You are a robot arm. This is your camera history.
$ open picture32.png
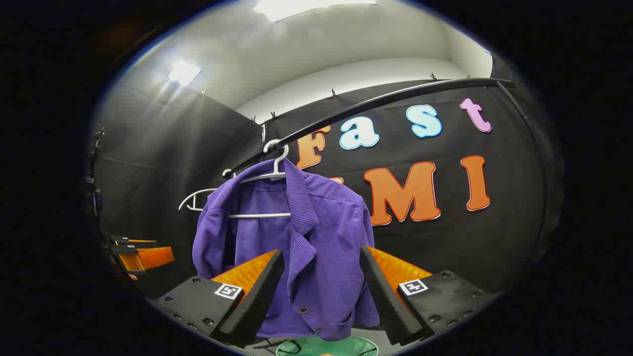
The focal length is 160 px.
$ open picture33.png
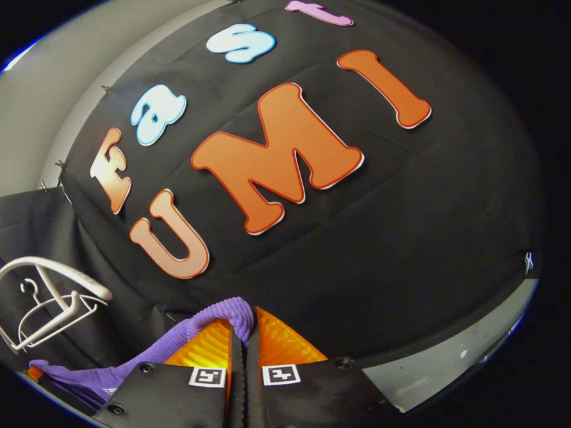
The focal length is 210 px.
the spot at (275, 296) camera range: 65.1 cm
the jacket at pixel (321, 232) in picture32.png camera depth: 31.5 cm
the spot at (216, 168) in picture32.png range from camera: 71.9 cm
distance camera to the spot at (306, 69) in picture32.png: 161.9 cm
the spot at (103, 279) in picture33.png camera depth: 58.7 cm
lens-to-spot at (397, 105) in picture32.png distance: 84.9 cm
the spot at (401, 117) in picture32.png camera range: 81.5 cm
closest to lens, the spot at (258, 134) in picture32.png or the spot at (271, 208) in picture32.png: the spot at (271, 208) in picture32.png
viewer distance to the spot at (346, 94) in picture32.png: 102.0 cm
